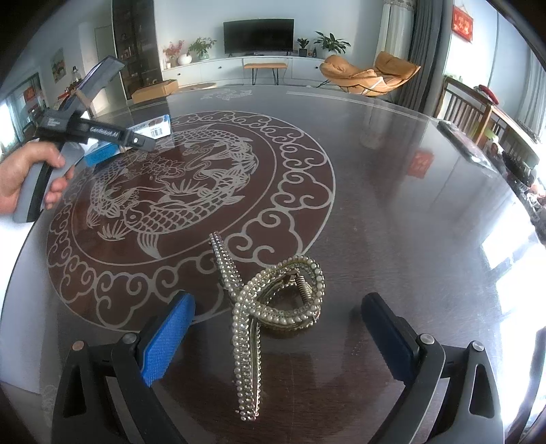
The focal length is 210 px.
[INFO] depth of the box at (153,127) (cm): 23.4
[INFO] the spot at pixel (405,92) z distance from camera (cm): 166.1
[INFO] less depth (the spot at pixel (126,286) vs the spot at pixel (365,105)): spot at pixel (126,286)
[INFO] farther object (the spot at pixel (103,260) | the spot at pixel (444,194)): spot at pixel (444,194)
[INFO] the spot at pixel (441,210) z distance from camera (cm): 17.4
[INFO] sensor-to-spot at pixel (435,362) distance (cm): 4.8
